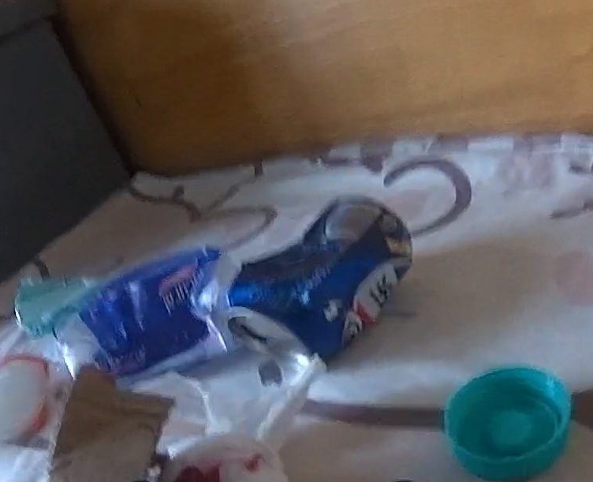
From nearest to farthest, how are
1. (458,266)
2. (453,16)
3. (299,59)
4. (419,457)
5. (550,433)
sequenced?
(550,433) < (419,457) < (458,266) < (453,16) < (299,59)

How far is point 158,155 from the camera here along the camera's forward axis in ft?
2.495

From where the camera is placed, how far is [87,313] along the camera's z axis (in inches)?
14.91

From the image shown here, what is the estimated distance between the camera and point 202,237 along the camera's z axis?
0.567 meters

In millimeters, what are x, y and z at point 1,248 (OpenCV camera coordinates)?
(-364, -3, 668)

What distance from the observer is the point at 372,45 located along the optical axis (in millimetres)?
477

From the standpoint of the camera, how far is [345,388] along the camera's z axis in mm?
280

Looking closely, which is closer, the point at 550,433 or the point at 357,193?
the point at 550,433

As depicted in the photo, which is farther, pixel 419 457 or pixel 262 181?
pixel 262 181

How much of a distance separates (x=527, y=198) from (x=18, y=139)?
600 millimetres

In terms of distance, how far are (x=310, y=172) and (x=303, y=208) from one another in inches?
2.59

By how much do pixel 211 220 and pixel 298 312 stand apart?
0.333 meters

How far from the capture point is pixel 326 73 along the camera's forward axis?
20.64 inches

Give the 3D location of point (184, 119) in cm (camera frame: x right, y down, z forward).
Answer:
(-13.1, -14.8, 68.8)

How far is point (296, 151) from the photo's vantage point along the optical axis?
1.975 feet

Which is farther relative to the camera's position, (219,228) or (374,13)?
(219,228)

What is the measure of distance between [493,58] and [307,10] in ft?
0.563

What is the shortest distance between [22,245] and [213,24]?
0.362 m

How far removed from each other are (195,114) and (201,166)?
0.074 m

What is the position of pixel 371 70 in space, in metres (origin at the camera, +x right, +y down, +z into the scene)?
(0.064, -0.148, 0.491)

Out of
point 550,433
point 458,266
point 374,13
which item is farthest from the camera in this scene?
point 374,13

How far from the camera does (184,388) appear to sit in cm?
33.6

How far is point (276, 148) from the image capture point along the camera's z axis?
620 mm
